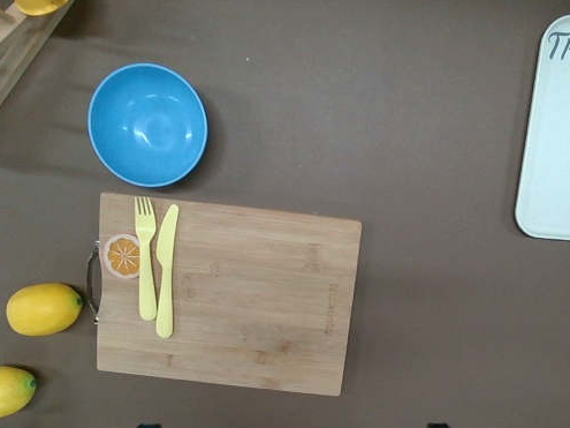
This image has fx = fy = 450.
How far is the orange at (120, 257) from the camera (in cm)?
57.6
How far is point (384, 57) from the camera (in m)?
0.542
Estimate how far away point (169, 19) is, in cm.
53.4
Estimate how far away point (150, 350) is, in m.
0.592
